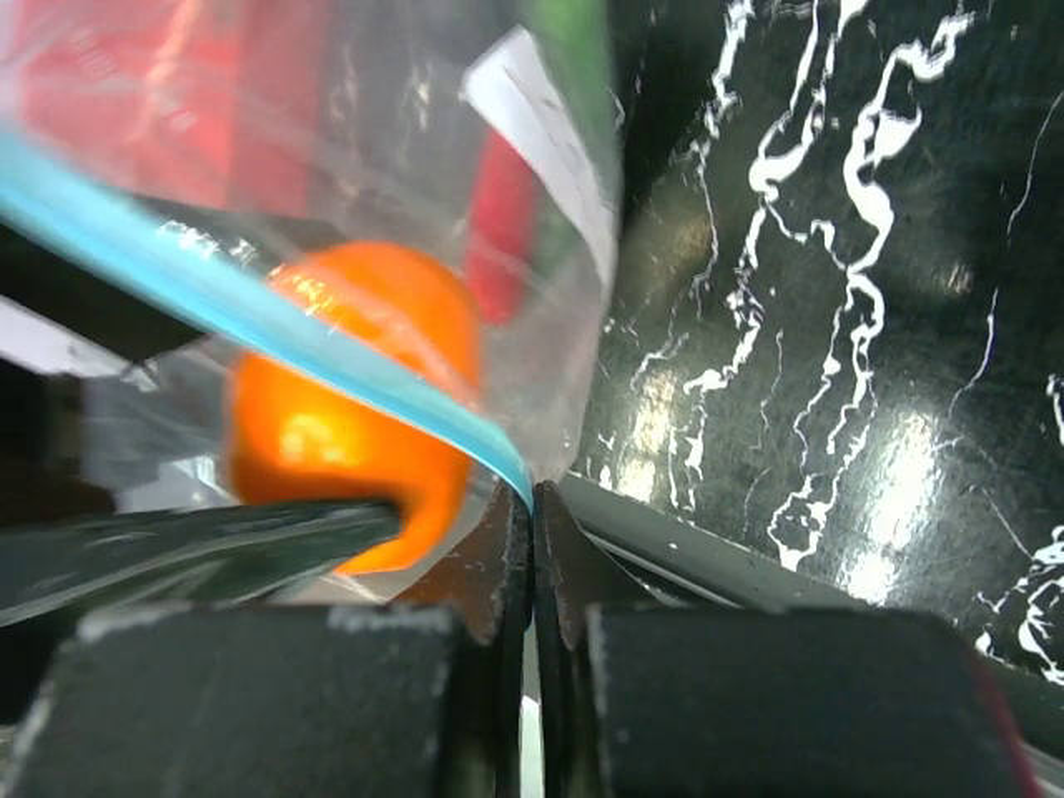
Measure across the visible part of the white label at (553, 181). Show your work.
Real size ≈ 13.0 cm
Edge pixels: (490, 50), (606, 289)
Size in pixels = sqrt((606 - 490)^2 + (289 - 50)^2) = 266 px
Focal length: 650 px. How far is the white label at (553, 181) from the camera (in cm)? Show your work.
Depth = focal length * real size / size in pixels = 650 * 13.0 / 266 = 31.8 cm
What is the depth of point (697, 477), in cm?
33.9
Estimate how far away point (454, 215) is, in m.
0.323
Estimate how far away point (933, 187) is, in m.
0.259
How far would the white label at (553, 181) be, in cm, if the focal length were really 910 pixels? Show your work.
Depth = focal length * real size / size in pixels = 910 * 13.0 / 266 = 44.5 cm
